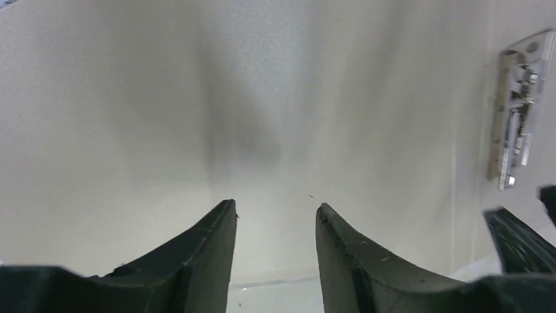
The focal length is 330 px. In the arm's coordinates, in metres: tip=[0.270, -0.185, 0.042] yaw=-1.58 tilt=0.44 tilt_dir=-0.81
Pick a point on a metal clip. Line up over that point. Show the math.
Metal clip: pixel (524, 58)
Going straight down, the gripper lands at: (255, 178)
Gap right in the picture ≈ 0.158 m
Gap up in the picture ≈ 0.049 m
Picture right, in the arm's axes = (cos(yaw), sin(yaw)) = (cos(-1.58), sin(-1.58)) = (-0.009, -1.000)
Picture up, in the arm's axes = (-sin(yaw), cos(yaw)) = (1.000, -0.009)
Move = gap right × picture right + gap up × picture up = 0.158 × (-0.009, -1.000) + 0.049 × (1.000, -0.009) = (0.048, -0.158) m
New position = tip + move = (0.270, -0.185) + (0.048, -0.158) = (0.318, -0.343) m
Length of the move = √(0.048² + (-0.158)²) = 0.165 m
Lined up before moving (within 0.02 m)? 0.165 ≥ 0.02, so no
